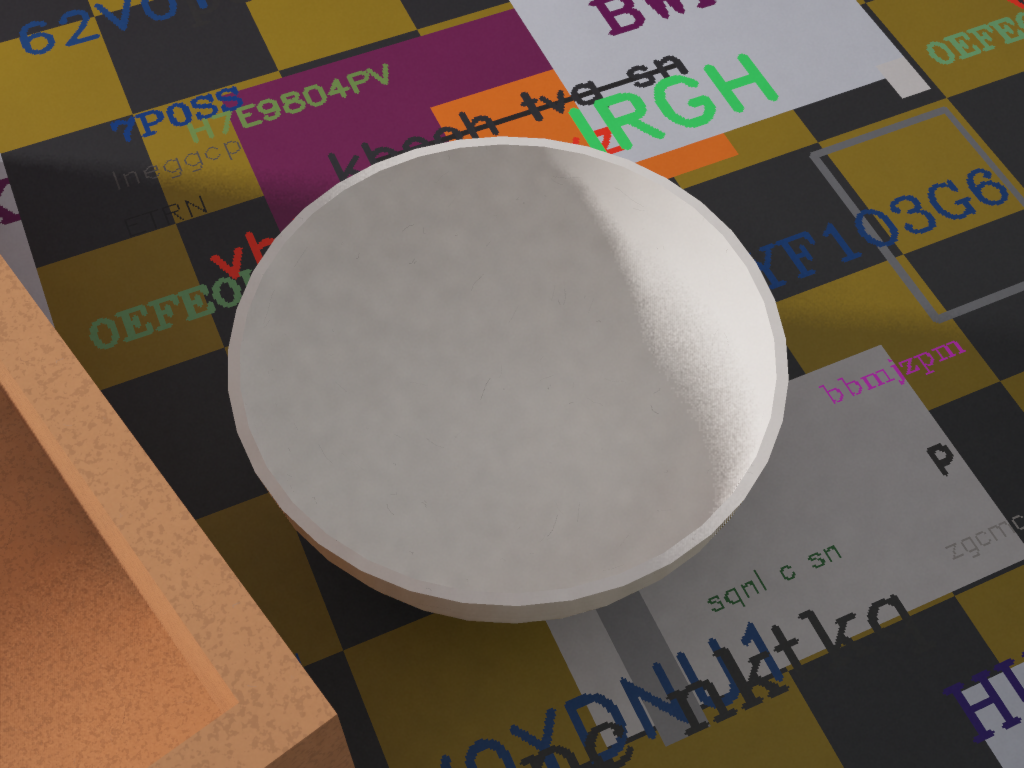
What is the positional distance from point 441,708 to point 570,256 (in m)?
0.14

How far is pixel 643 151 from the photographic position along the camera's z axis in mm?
438

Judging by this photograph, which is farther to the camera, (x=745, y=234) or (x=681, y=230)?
(x=745, y=234)

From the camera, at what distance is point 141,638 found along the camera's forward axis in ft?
1.11

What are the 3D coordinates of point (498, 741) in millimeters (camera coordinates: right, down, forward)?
(-3, 92, 329)

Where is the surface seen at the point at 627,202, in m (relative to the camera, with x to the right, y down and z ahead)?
(0.033, -0.052, 0.363)

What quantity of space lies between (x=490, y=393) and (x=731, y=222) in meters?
0.10

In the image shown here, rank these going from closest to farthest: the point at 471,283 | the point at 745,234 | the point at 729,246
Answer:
the point at 729,246
the point at 471,283
the point at 745,234

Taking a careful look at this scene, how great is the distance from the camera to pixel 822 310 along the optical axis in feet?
1.32

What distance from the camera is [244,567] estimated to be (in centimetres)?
35.4

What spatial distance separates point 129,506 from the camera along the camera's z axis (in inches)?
9.08

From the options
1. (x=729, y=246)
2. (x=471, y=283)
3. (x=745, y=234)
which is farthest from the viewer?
(x=745, y=234)

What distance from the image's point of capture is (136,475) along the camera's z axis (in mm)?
234

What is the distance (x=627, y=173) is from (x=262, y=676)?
0.19 metres

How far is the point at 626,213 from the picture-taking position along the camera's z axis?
14.38 inches

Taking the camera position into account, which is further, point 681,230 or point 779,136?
point 779,136

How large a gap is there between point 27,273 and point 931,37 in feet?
1.07

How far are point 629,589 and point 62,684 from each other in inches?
6.00

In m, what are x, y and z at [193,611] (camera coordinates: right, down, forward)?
(-0.055, 0.039, 0.220)

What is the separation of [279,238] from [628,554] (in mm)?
125

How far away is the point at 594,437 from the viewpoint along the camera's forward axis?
1.224 ft

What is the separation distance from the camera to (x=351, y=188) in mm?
350
